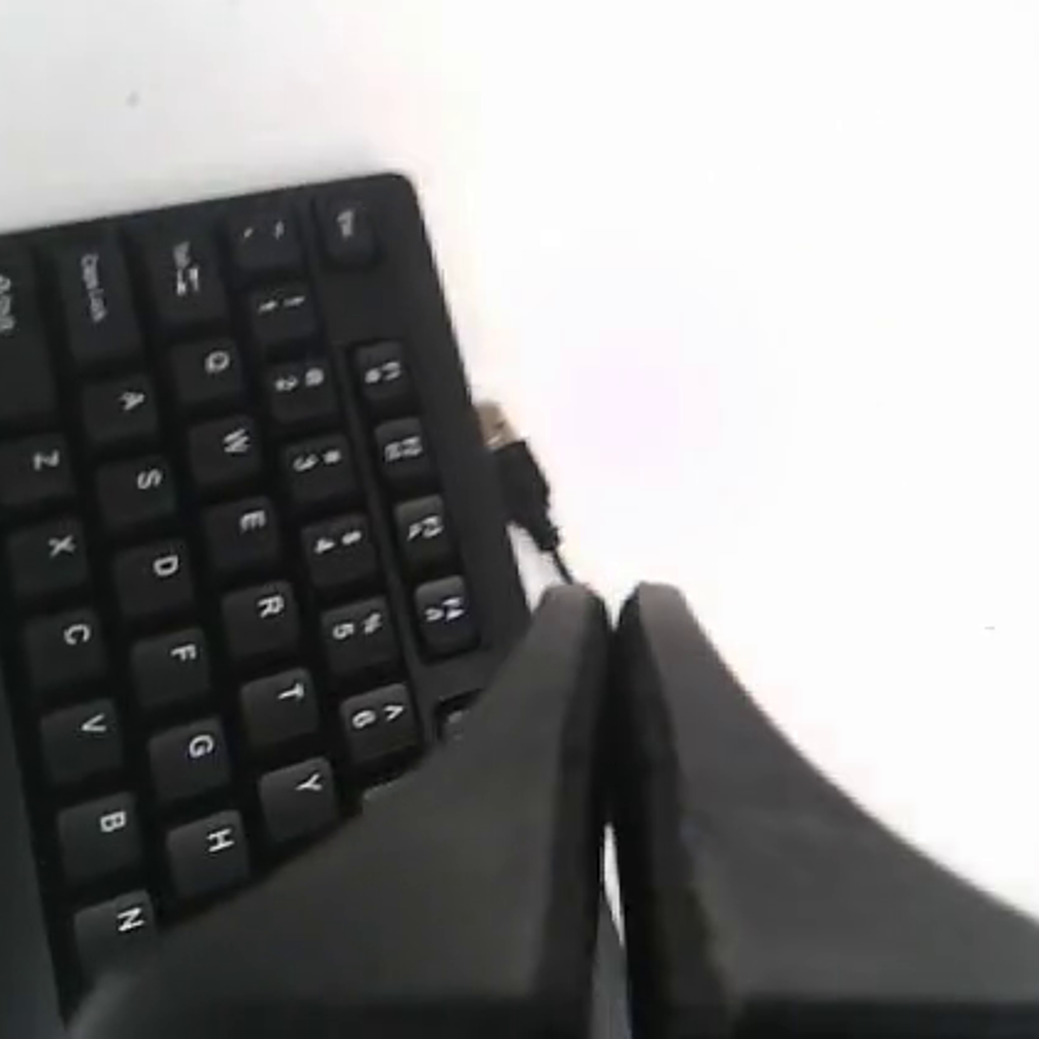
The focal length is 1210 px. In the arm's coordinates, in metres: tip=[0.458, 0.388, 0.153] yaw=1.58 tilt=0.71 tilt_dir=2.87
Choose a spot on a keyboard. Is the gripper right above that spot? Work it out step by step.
Keyboard: pixel (164, 576)
Where the gripper would land: (413, 771)
Gap right in the image ≈ -0.057 m
Gap up in the image ≈ 0.039 m
Image right, in the arm's axes = (cos(yaw), sin(yaw)) = (cos(1.58), sin(1.58)) = (-0.009, 1.000)
Image up, in the arm's axes = (-sin(yaw), cos(yaw)) = (-1.000, -0.009)
Move = gap right × image right + gap up × image up = -0.057 × (-0.009, 1.000) + 0.039 × (-1.000, -0.009) = (-0.038, -0.057) m
Target = tip + move = (0.458, 0.388) + (-0.038, -0.057) = (0.420, 0.331) m
Distance to move = √((-0.038)² + (-0.057)²) = 0.069 m
Lined up (within 0.02 m)? 0.069 ≥ 0.02, so no
